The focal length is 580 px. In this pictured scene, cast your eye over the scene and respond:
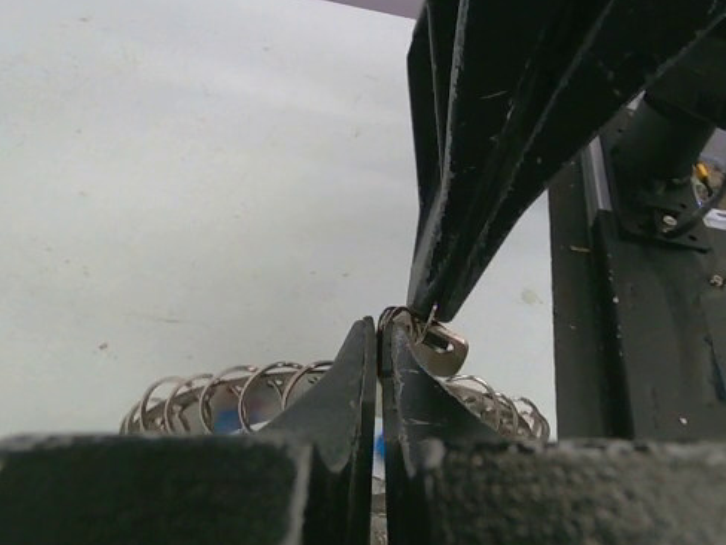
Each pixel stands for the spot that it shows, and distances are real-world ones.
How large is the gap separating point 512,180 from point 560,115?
0.02m

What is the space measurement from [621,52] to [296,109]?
0.43 metres

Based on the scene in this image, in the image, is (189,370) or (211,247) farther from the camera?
(211,247)

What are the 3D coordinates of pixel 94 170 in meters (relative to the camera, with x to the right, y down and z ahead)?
(-0.193, -0.073, 0.422)

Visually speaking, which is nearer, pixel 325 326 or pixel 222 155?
pixel 325 326

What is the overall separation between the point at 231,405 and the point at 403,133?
0.30 meters

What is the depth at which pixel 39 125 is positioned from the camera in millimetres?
452

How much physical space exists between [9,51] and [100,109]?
0.426 feet

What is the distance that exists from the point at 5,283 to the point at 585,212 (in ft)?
1.37

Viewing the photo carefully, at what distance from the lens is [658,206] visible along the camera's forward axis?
1.435 feet

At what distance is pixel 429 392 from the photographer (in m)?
0.09

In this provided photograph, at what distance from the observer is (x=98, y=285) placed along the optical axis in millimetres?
347

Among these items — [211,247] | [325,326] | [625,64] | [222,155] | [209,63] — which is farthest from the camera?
[209,63]

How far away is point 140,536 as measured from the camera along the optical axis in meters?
0.03

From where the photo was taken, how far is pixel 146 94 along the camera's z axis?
502 millimetres

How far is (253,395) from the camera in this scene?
0.30 meters

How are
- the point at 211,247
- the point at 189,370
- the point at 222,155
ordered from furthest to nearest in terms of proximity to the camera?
1. the point at 222,155
2. the point at 211,247
3. the point at 189,370

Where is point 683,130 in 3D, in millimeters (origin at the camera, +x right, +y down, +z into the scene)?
(248, -110, 435)

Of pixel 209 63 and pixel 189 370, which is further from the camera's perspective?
pixel 209 63

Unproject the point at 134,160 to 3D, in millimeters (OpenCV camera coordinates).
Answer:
(-170, -84, 436)

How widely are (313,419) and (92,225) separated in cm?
34.7

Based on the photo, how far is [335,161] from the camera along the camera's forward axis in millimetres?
464

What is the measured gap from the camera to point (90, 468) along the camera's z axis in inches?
1.33
